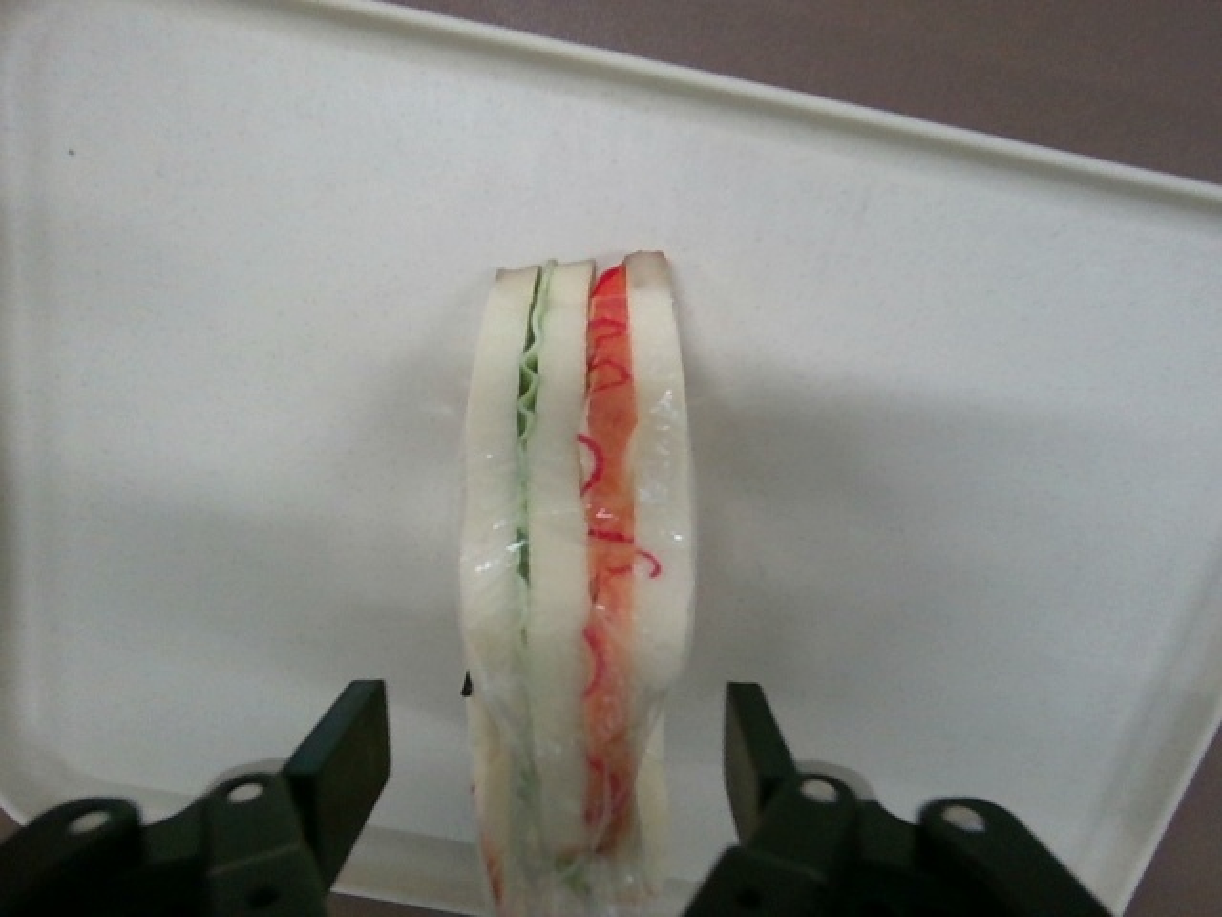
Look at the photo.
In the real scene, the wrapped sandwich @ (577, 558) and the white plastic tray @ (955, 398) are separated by one hundred twenty-three millimetres, point to point.
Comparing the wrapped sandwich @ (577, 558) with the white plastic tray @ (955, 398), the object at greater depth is the white plastic tray.
